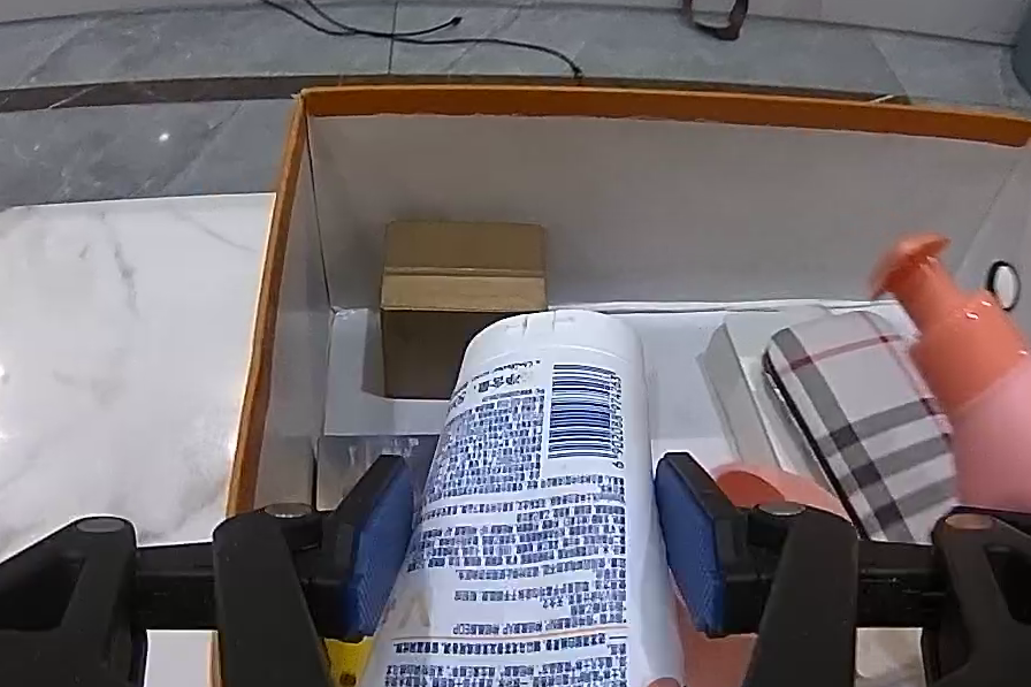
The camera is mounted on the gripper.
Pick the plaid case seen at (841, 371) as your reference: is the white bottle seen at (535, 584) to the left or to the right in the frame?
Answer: left
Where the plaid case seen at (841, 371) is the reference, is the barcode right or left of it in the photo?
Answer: left
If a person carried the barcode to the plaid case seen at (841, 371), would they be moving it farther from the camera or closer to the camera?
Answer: farther
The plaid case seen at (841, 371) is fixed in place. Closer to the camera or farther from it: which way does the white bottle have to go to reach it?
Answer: farther
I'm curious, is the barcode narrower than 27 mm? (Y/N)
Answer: Y.
